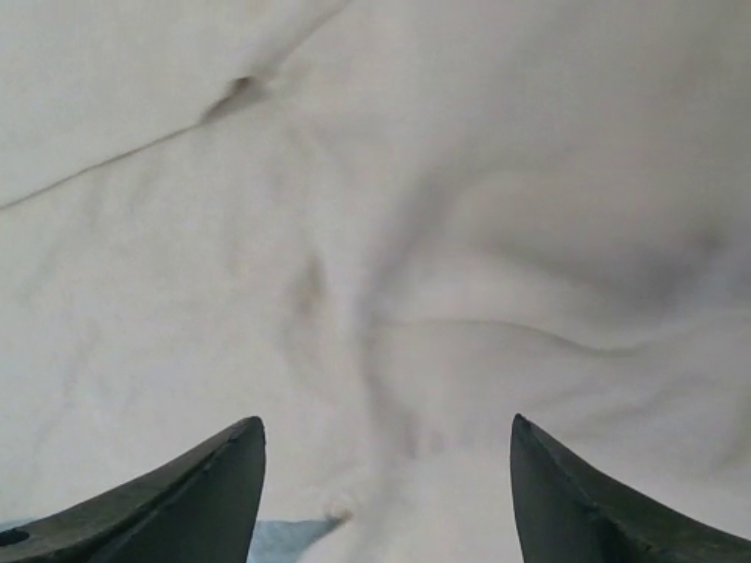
I need to move sideways to line up with the cloth at column 591, row 218, and the move is 6.8 centimetres to the right.
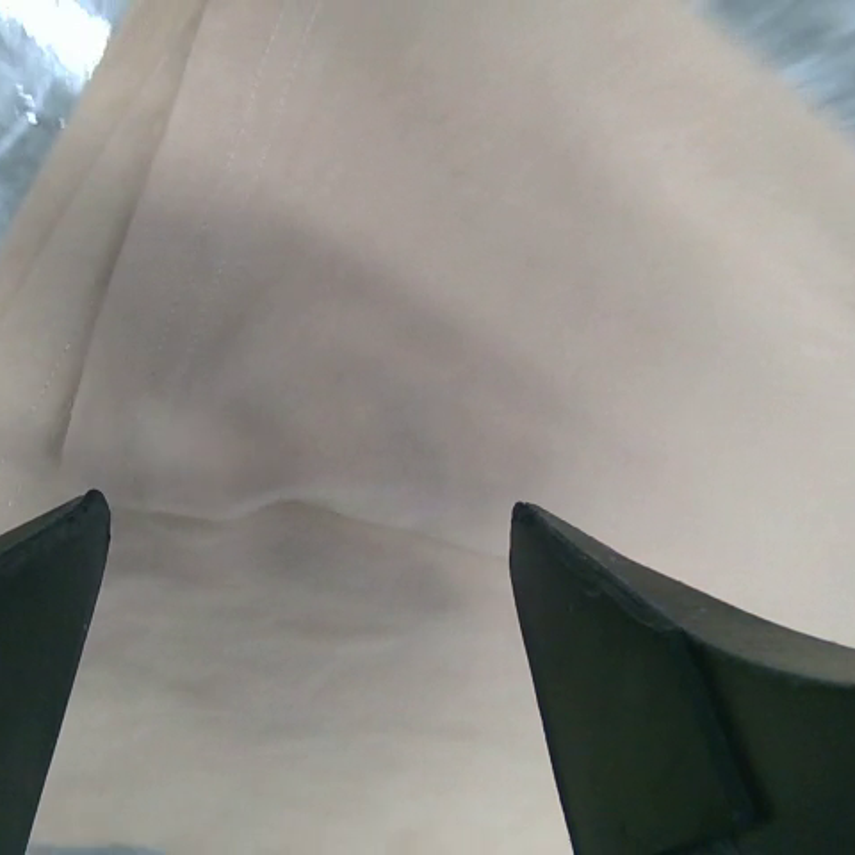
I need to move sideways to line up with the tan cloth at column 462, row 259, and the move is 3.9 centimetres to the right.
